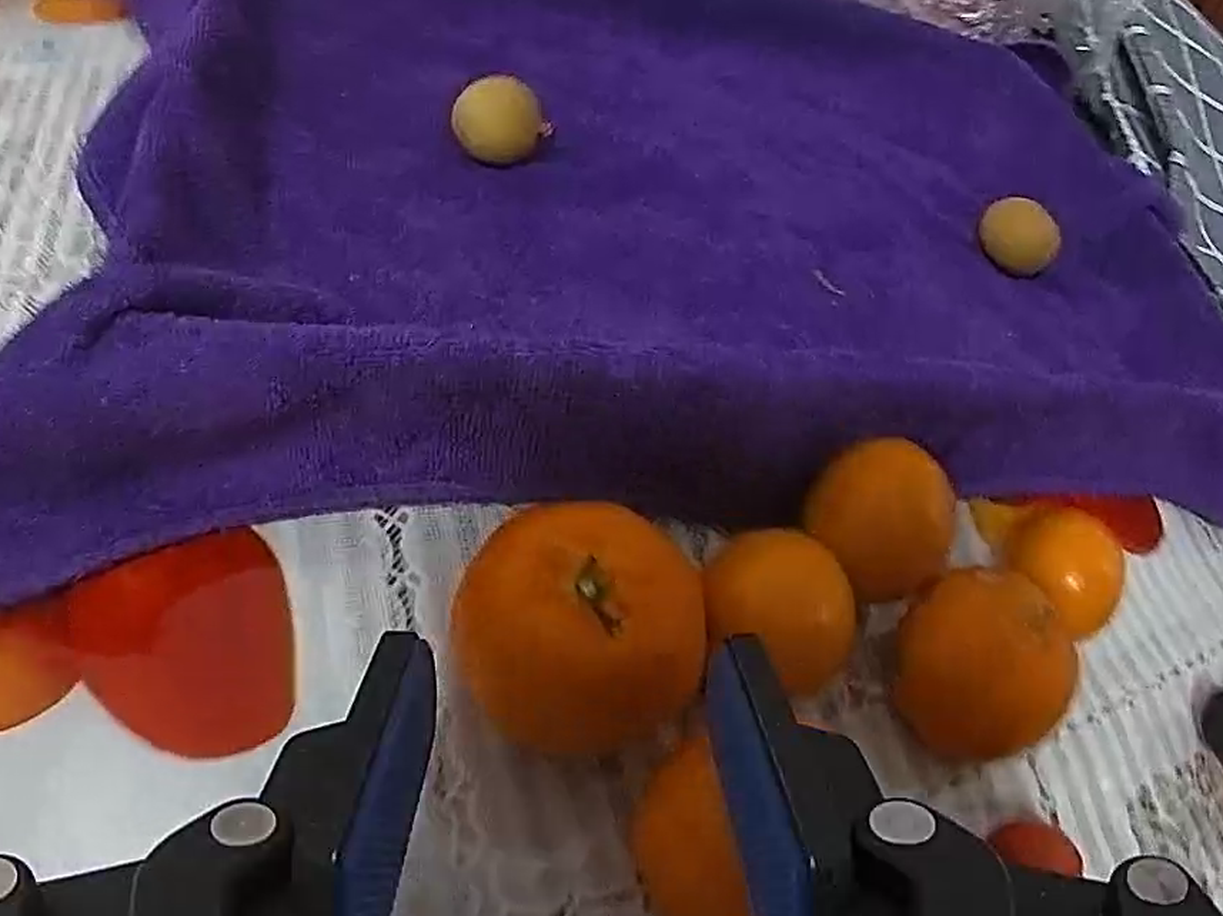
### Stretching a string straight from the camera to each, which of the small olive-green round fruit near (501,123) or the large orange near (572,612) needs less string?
The large orange.

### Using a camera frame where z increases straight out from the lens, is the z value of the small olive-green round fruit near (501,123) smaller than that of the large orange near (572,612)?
No.

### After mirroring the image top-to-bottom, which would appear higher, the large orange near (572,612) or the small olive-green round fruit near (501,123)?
The large orange.

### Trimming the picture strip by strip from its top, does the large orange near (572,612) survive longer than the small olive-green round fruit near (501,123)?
Yes.

